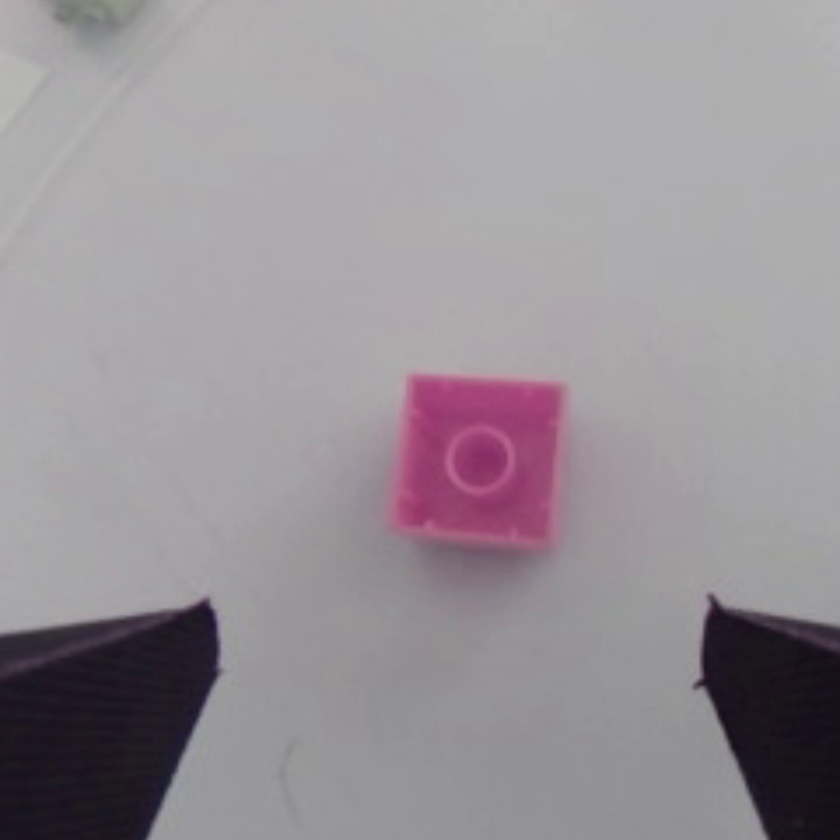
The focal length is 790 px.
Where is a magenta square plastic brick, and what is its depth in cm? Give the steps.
Position in the image: (477, 432)
Edge pixels: (472, 543), (482, 378)
Span in pixels = √((482 - 472)² + (543 - 378)²) = 165 px
Physical span ≈ 3.2 cm
Depth = focal length × physical span / span in pixels = 790 × 3.2 / 165 = 15.3 cm
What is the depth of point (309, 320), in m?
0.190
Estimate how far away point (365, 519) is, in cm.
17.5
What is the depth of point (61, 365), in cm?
20.0
